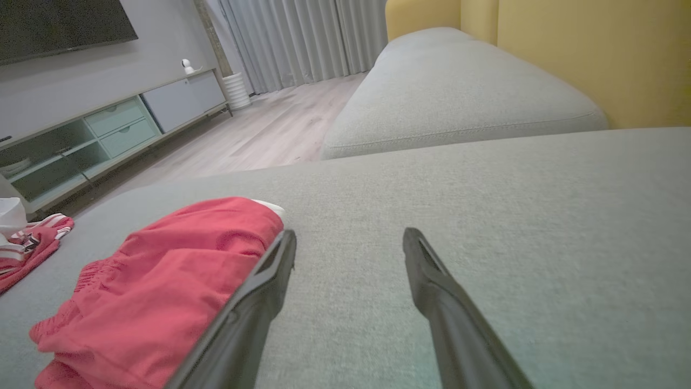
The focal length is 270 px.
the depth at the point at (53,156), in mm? Approximately 1489 mm
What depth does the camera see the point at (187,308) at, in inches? Approximately 6.1 in
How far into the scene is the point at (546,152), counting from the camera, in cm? Approximately 28.4 cm
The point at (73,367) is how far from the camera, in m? Approximately 0.141 m
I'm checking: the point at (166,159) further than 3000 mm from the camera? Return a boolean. False
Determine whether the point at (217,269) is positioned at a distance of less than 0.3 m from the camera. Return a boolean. True
